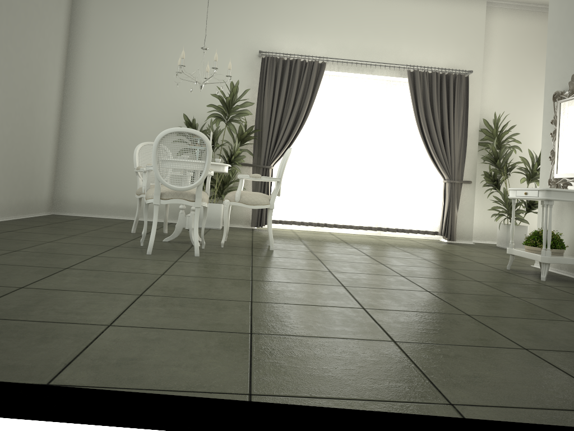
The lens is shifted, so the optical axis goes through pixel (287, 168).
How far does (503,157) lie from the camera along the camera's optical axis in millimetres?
7351

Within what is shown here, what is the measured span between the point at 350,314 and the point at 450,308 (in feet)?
2.34

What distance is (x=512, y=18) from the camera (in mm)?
8221

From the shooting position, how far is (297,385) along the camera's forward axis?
1.57 metres

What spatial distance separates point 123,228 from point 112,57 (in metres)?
2.84

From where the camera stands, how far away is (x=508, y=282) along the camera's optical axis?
4.04m

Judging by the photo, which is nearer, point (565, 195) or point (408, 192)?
point (565, 195)

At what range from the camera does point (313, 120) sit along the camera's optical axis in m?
7.58

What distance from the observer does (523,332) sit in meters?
2.45

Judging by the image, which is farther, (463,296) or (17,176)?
(17,176)

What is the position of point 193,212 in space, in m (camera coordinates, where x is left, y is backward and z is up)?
(0.95, -4.99, -0.44)

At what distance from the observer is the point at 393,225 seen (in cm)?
755

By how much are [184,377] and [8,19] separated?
5.52 metres

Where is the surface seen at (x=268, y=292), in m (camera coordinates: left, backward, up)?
(0.11, -2.93, -0.73)

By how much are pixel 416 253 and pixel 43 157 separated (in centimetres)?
514

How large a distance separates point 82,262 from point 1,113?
124 inches

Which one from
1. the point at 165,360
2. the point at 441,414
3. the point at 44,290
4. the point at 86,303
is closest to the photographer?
the point at 441,414

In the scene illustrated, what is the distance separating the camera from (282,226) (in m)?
7.77

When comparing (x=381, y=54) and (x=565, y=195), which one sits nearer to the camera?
(x=565, y=195)

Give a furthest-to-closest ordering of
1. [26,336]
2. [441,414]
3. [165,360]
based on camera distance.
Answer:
[26,336]
[165,360]
[441,414]

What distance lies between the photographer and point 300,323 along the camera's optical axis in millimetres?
2300

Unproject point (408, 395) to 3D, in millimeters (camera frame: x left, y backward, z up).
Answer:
(-380, -1548, -710)

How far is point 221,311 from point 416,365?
987 millimetres
